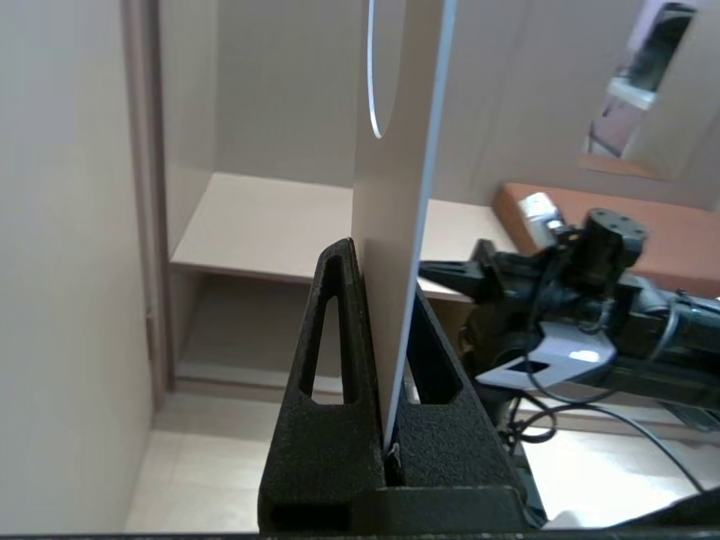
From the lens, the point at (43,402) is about 53.2 cm away.
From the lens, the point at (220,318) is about 138.7 cm away.
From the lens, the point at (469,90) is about 130.6 cm away.
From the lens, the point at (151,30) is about 71.3 cm away.
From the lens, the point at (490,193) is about 148.8 cm away.
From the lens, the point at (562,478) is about 129.9 cm away.
